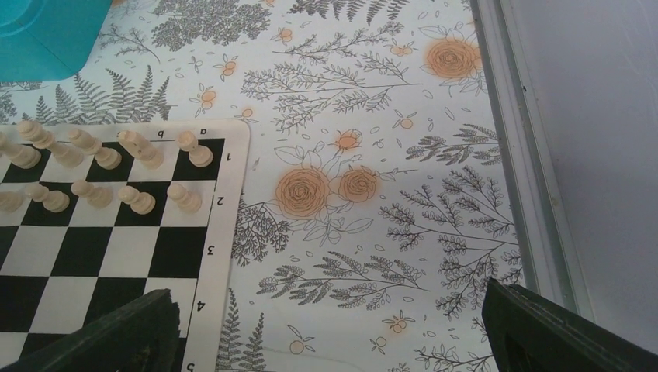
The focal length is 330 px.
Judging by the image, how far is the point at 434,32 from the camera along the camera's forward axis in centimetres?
29.8

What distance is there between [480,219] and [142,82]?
0.311m

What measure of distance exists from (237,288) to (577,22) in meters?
0.285

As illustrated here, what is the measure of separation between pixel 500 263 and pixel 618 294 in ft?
0.197

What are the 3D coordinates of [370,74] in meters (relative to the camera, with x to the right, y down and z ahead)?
(0.034, -0.098, 0.285)

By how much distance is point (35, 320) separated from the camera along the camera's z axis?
22.4 cm

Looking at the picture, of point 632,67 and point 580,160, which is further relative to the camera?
point 580,160

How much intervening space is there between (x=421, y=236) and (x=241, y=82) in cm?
20.1

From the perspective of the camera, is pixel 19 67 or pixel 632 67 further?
pixel 19 67

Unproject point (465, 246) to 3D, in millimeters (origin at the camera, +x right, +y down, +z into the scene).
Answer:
(89, 38, 220)

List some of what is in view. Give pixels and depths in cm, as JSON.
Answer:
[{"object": "board", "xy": [93, 256], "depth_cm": 23.9}, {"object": "metal rail", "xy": [520, 156], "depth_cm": 24.2}]

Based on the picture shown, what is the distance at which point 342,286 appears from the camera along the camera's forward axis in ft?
0.710

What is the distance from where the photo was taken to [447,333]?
7.86 inches

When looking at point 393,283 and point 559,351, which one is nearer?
point 559,351

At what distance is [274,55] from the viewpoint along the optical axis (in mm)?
303

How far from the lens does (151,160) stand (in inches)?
10.21

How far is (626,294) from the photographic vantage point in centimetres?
17.9

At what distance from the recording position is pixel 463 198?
23.3 cm
